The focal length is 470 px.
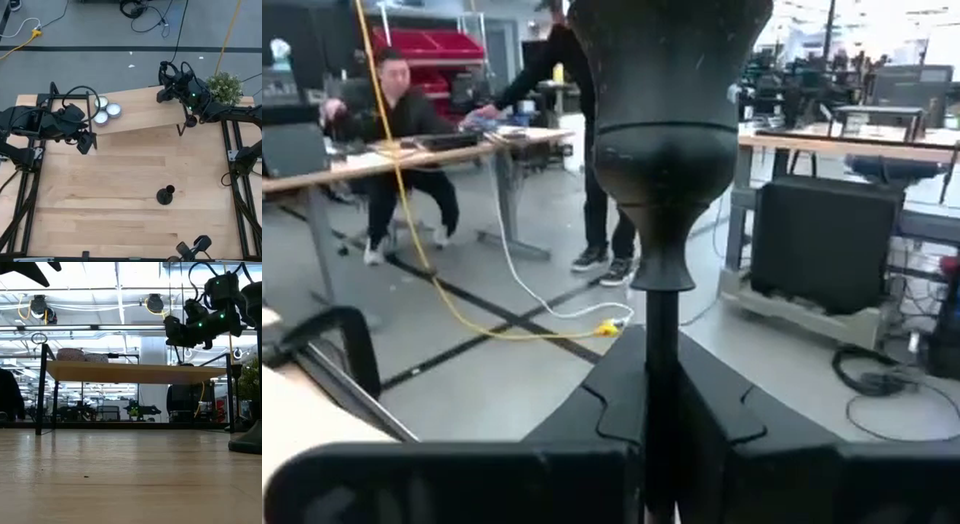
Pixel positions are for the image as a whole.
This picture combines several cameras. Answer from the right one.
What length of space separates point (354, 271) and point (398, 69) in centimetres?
128.3

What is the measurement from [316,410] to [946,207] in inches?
96.85

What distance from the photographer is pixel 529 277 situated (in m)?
2.866

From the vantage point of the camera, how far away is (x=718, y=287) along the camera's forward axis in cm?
270.4

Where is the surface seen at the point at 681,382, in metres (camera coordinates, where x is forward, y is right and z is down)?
(0.079, 0.012, 0.020)

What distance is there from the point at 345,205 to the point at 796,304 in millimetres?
3828

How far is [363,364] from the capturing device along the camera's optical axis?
23.91 inches

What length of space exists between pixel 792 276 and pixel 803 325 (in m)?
0.236

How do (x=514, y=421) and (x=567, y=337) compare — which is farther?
(x=567, y=337)

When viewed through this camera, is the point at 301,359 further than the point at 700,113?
Yes

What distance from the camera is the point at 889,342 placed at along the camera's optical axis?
6.801 ft

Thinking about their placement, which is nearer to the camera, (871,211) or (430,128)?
(871,211)

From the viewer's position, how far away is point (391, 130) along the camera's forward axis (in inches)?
104.37

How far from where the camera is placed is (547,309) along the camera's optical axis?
2483 mm

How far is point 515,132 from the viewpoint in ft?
10.286

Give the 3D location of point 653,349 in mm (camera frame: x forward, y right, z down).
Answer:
(89, 8, 17)

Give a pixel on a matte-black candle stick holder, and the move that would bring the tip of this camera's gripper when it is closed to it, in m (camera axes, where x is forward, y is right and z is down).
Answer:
[665,131], offset (-0.026, 0.001, -0.043)

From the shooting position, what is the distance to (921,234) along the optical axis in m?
2.029
